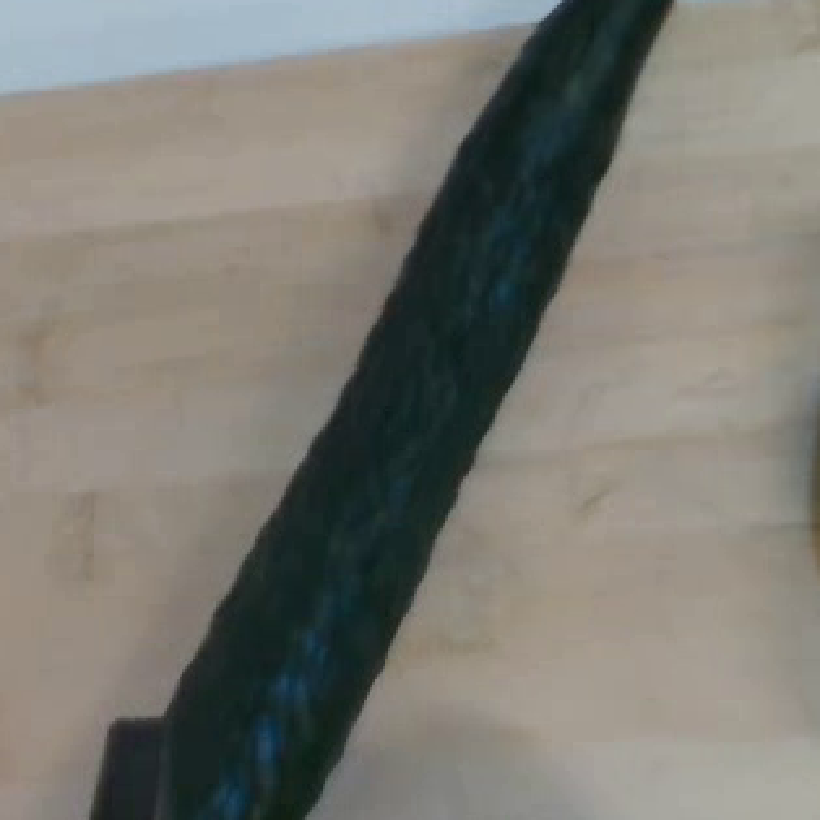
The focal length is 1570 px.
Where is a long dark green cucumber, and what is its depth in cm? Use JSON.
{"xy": [274, 688], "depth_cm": 32.9}
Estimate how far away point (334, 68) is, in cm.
43.3
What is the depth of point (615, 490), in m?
0.376
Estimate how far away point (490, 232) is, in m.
0.367
